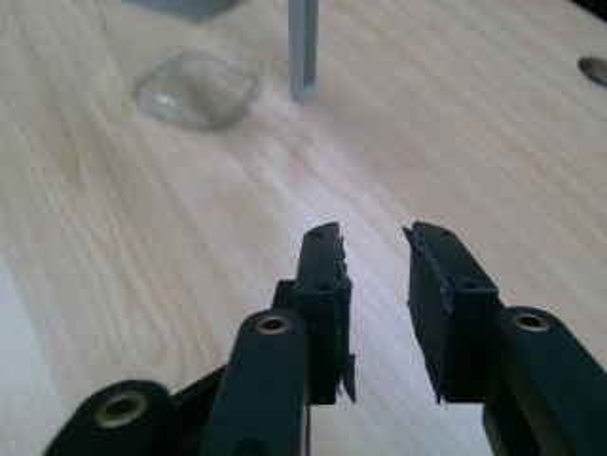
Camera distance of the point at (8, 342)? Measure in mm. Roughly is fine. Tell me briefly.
Maybe 172 mm.
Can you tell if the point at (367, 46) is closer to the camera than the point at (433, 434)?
no
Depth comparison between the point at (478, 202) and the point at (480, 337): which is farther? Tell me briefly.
Farther: the point at (478, 202)
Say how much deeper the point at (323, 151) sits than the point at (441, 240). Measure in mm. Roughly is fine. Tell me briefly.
Depth difference is 156 mm.
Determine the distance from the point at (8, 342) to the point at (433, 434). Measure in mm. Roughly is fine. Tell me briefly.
~172 mm
